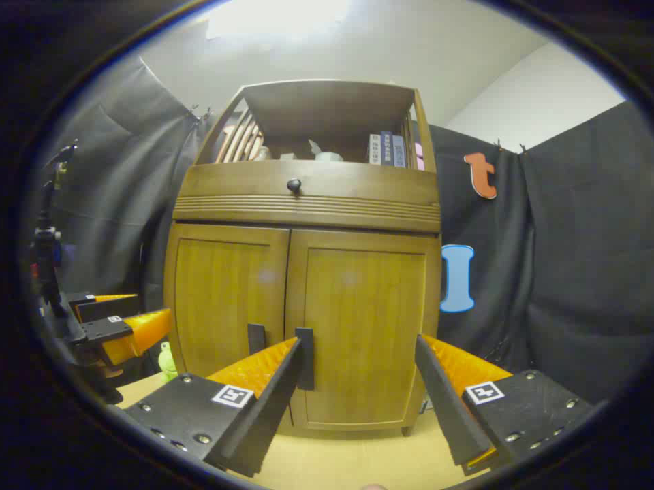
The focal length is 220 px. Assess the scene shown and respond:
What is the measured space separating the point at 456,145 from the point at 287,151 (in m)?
0.686

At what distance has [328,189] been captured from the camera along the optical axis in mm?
406

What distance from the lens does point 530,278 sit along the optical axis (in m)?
0.551

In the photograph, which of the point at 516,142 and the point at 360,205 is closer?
the point at 360,205

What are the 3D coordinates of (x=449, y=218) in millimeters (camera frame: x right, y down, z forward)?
(401, -102, 636)

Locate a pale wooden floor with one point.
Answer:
(343, 463)

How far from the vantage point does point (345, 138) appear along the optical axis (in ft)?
2.508

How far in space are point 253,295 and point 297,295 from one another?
3.24 inches

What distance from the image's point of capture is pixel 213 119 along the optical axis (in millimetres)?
914

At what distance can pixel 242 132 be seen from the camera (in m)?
0.647

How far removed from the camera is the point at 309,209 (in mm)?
398

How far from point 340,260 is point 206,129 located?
3.784 feet

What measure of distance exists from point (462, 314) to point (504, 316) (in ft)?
0.679

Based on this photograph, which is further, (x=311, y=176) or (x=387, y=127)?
(x=387, y=127)

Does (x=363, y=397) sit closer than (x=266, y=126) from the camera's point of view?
Yes

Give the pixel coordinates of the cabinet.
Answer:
[302,272]

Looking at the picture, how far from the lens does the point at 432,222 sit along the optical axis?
37.2 cm

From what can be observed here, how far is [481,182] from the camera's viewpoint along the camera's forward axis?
2.039 ft

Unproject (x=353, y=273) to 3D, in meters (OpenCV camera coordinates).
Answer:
(0.046, 0.055, 0.367)
